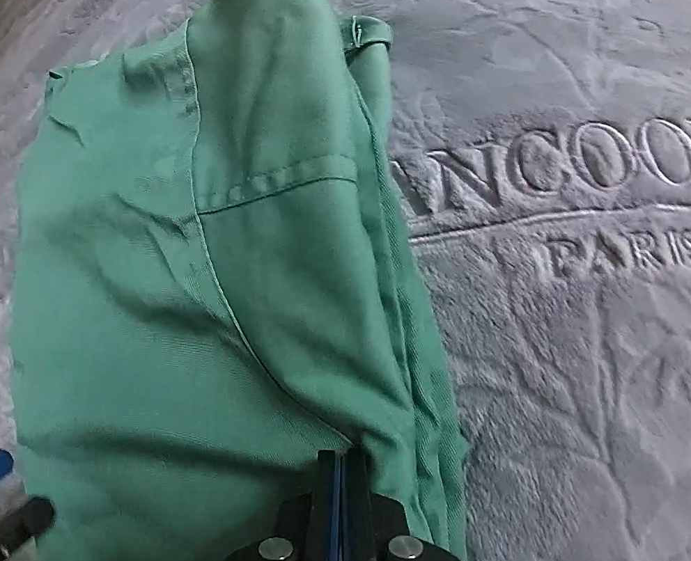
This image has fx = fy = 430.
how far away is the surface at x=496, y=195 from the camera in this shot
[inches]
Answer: 5.6 inches.
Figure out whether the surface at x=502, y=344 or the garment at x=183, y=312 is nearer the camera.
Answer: The surface at x=502, y=344.
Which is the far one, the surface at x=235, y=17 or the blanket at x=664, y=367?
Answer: The surface at x=235, y=17.
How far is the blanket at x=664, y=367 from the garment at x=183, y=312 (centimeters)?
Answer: 16.4 centimeters.
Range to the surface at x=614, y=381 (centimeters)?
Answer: 10.9 centimeters.
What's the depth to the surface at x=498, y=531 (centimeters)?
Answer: 11.2 centimeters.
